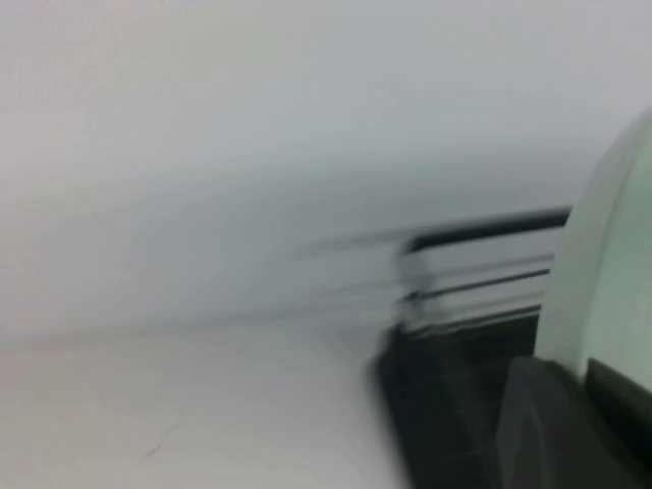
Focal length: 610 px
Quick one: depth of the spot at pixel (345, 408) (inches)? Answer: 18.8 inches.
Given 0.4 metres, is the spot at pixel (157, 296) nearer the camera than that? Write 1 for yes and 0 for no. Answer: 0
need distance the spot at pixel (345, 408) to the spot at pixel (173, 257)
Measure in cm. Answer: 18.2 centimetres.
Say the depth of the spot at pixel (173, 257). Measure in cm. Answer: 49.8 centimetres.
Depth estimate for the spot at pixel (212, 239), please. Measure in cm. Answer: 49.1 centimetres.
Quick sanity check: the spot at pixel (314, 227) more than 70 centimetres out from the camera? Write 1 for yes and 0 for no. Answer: 0
